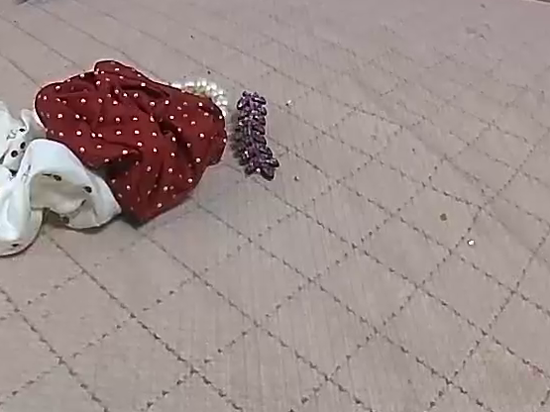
Q: Quick one: the dark red polka-dot scrunchie wider than 0.037 m? Return a boolean.
A: True
Q: Which direction must the dark red polka-dot scrunchie be moved, horizontally, to be centred in the photograph?
A: Right.
